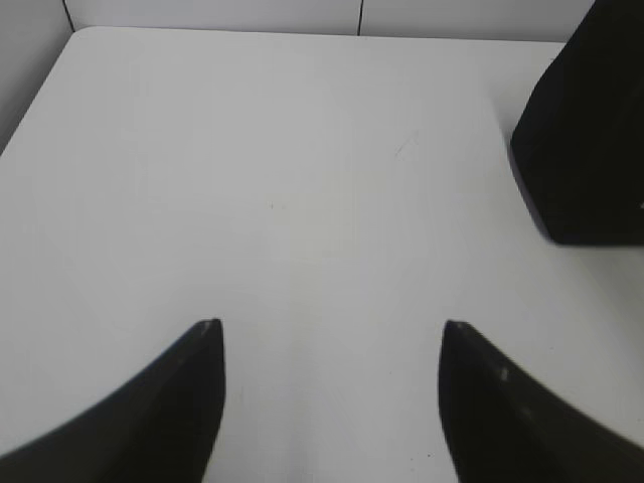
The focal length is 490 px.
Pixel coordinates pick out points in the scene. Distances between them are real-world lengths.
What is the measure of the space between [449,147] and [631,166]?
0.180m

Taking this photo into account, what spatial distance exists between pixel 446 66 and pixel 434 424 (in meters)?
0.464

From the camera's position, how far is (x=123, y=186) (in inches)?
18.36

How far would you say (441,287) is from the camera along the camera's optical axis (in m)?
0.412

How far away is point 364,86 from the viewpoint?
0.603 meters

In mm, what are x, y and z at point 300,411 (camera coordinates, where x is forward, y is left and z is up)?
(337, 15, -126)

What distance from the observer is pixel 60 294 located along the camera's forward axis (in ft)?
1.264

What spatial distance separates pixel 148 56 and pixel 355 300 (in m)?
0.422

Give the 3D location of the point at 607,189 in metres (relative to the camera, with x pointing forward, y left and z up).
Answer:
(0.415, -0.237, 0.029)

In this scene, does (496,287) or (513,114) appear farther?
(513,114)

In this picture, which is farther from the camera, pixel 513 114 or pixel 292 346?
pixel 513 114

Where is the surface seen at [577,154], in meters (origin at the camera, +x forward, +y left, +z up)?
(0.423, -0.216, 0.060)

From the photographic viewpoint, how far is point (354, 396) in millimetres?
346

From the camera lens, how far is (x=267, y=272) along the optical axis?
41.1cm

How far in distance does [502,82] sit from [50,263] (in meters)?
0.540

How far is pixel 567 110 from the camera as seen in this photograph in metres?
0.433

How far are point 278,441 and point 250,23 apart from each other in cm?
54.9

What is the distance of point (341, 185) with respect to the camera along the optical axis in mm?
485

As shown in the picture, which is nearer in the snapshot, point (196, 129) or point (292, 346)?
point (292, 346)

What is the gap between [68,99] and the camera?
1.807ft

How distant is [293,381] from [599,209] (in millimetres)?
298
